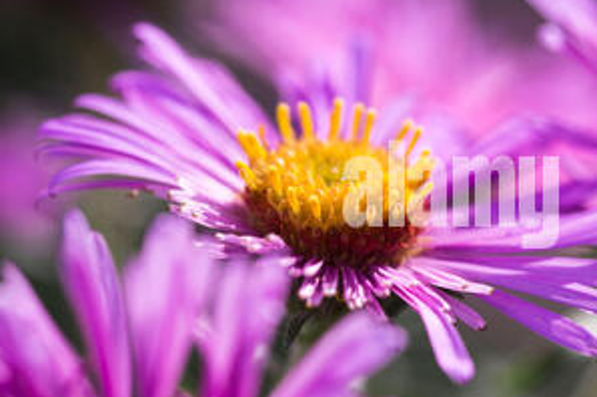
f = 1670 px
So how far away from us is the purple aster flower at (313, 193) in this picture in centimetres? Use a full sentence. The distance between the lens and the purple aster flower at (313, 193) is 10.7 centimetres.
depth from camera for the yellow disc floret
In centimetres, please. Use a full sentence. The z-distance from the camera to the yellow disc floret is 10.8 centimetres.
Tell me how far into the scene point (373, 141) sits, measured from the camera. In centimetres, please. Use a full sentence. Point (373, 141) is at a depth of 11.7 centimetres.
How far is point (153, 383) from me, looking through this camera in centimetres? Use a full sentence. The picture puts point (153, 383) at a depth of 9.7 centimetres.
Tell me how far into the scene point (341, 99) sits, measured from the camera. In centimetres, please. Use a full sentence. The picture puts point (341, 99) at a depth of 11.4 centimetres.
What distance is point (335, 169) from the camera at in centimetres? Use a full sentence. In this image, the depth of point (335, 169) is roughly 11.0 centimetres.
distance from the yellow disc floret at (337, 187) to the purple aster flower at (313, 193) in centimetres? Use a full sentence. Measured in 3D, the distance from the yellow disc floret at (337, 187) to the purple aster flower at (313, 193) is 0.2 centimetres.
